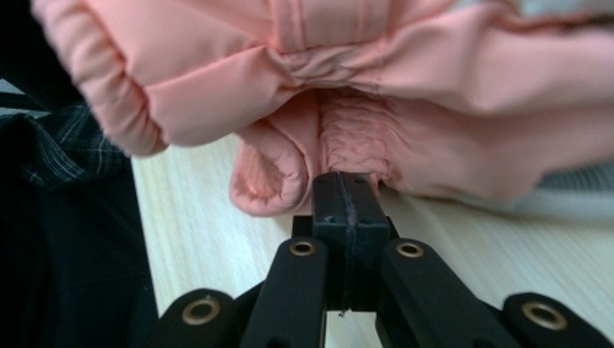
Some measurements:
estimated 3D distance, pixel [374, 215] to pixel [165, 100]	5.7 cm.
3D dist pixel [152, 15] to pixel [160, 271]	11.2 cm.
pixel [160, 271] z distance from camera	14.5 cm.
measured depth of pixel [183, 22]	8.5 cm.
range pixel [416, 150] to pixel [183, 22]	7.4 cm.
